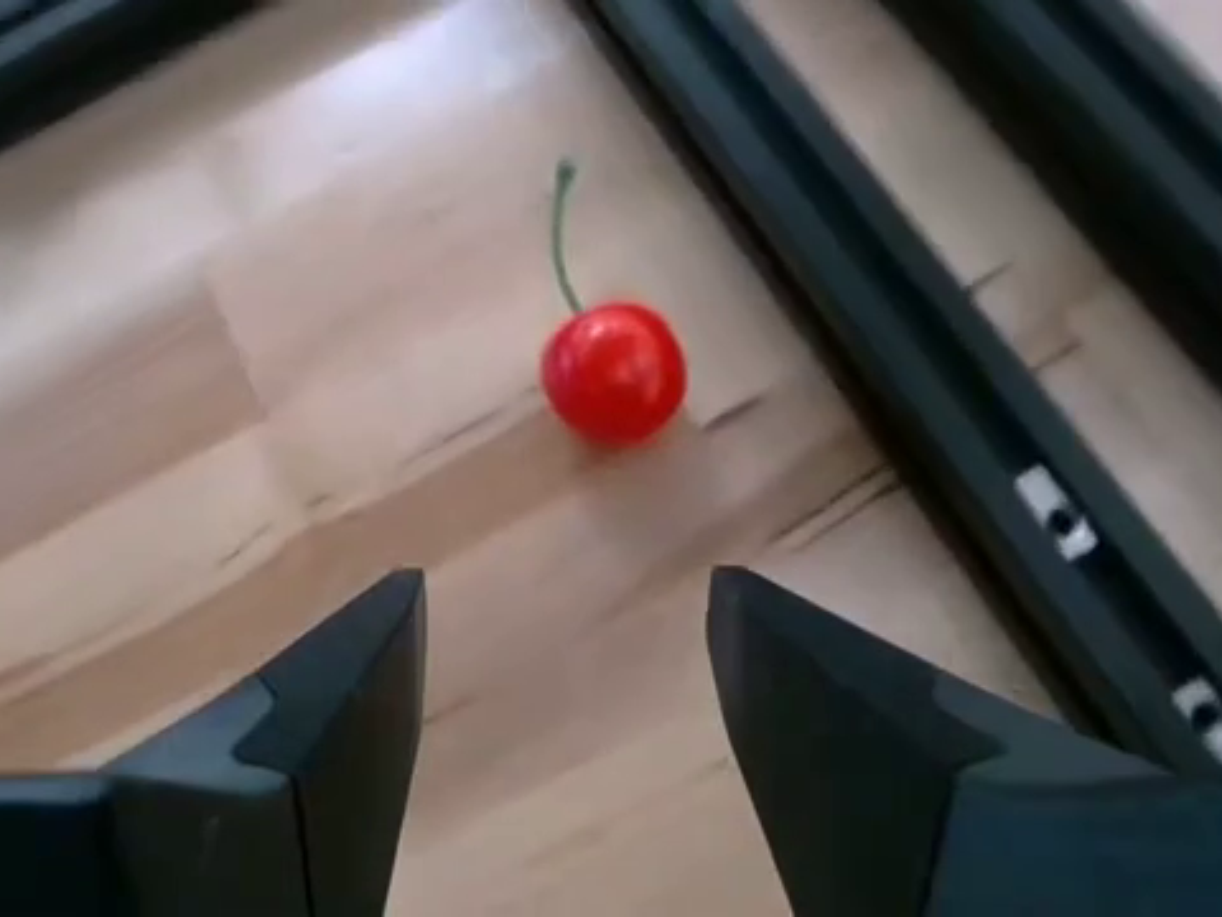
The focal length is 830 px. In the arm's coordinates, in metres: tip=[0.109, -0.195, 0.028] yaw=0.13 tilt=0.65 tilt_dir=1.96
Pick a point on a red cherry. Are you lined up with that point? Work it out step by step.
Red cherry: pixel (612, 360)
Where the gripper would land if it went straight down: (606, 624)
Error right in the picture ≈ 0.004 m
Error up in the picture ≈ 0.045 m
Picture right, in the arm's axes = (cos(yaw), sin(yaw)) = (cos(0.13), sin(0.13)) = (0.992, 0.130)
Picture up, in the arm's axes = (-sin(yaw), cos(yaw)) = (-0.130, 0.992)
Move = error right × picture right + error up × picture up = 0.004 × (0.992, 0.130) + 0.045 × (-0.130, 0.992) = (-0.002, 0.045) m
Goal = tip + move = (0.109, -0.195) + (-0.002, 0.045) = (0.107, -0.150) m
Distance to move = √((-0.002)² + 0.045²) = 0.045 m
Lined up (within 0.02 m)? 0.045 ≥ 0.02, so no
